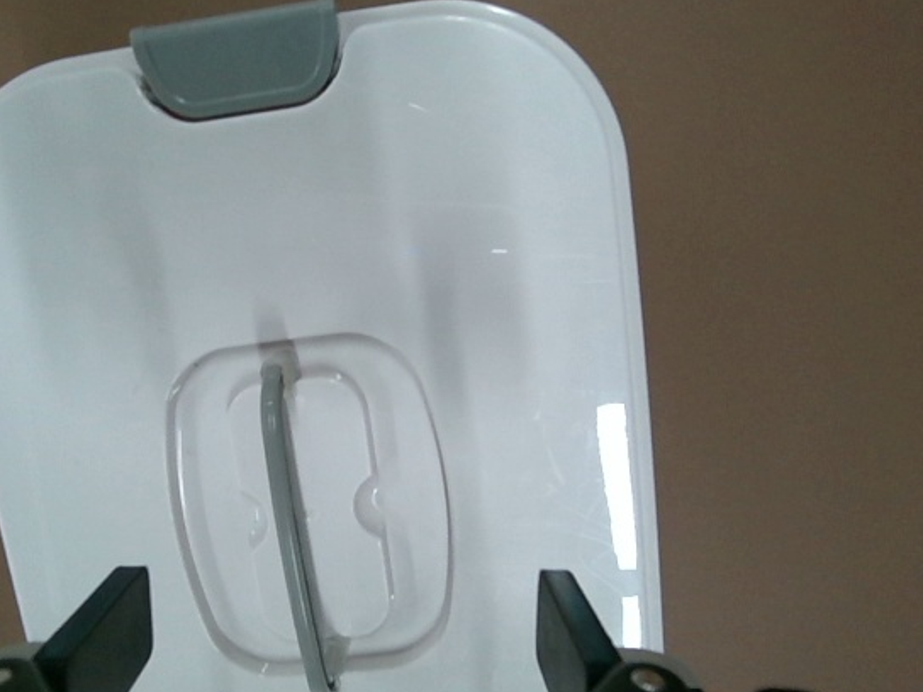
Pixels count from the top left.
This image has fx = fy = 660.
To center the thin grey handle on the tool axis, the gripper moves 1 inch left and 0 inches up.
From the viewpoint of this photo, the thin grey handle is 9 inches away.
